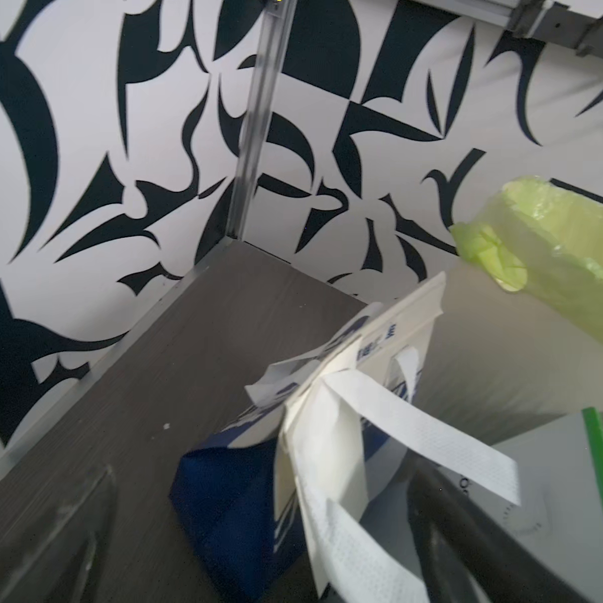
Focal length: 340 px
The paper bag near <318, 433> lies ahead of the gripper tips, along the gripper axis, by 5.9 centimeters.
To line the gripper up with the paper bag near <318, 433>, it needs to move 3.2 centimeters to the right.
